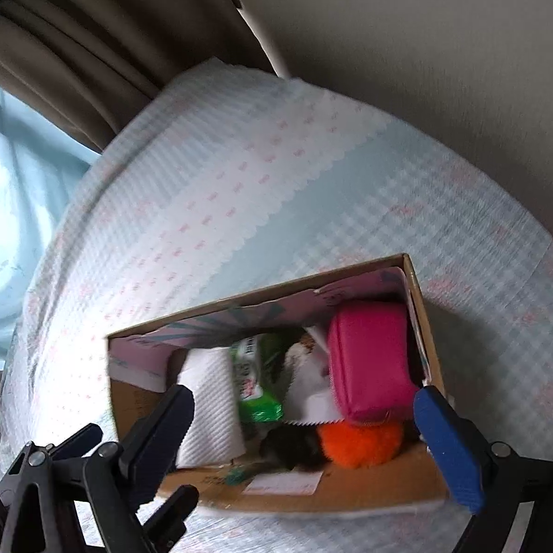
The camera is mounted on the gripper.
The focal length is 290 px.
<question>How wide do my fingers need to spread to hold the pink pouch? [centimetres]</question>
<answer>5.4</answer>
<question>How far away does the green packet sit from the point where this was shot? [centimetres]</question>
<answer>23.8</answer>
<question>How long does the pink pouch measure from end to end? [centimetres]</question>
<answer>8.7</answer>
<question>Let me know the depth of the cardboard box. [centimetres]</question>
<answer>16.1</answer>
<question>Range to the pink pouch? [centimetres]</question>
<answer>17.9</answer>
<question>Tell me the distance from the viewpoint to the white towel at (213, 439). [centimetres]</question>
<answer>19.1</answer>
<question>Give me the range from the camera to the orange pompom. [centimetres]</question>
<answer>18.9</answer>
